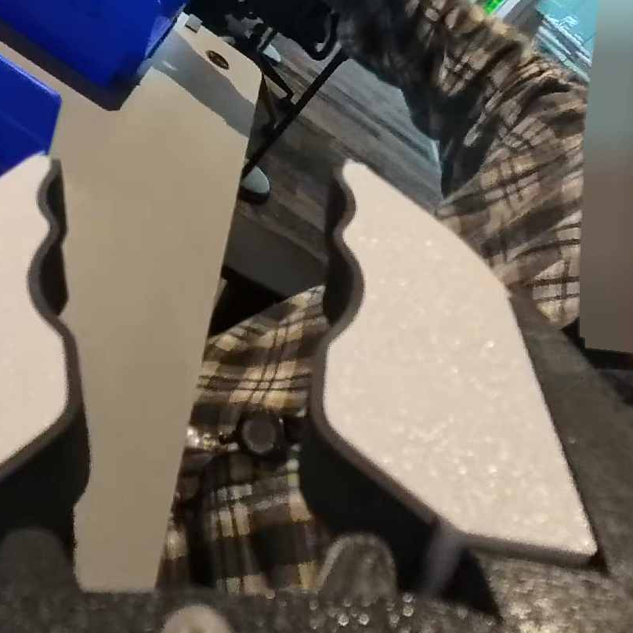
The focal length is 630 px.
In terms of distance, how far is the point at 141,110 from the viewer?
1.746ft

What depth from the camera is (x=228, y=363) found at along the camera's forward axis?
447 mm

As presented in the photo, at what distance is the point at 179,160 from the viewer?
0.527 metres

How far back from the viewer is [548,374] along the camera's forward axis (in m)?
0.088

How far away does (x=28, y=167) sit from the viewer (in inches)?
4.19

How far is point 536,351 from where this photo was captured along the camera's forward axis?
3.58 inches

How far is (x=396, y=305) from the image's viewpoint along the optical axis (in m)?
0.093

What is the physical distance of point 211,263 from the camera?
18.41 inches

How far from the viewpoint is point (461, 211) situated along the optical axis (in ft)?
1.576
